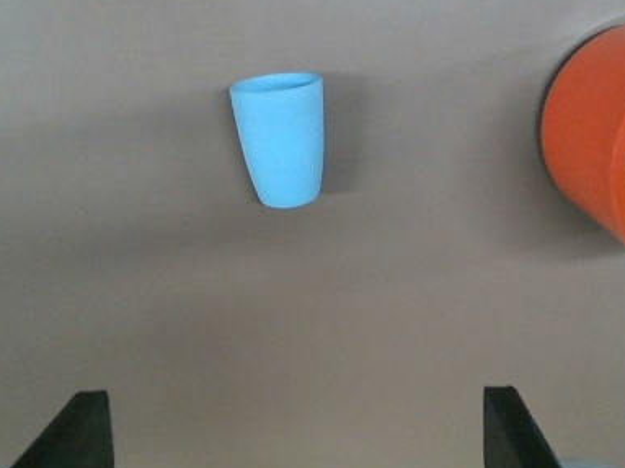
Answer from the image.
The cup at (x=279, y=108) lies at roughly 51.5 centimeters from the camera.
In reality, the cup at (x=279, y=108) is 7.1 centimeters wide.
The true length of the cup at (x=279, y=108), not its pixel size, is 12.1 centimeters.
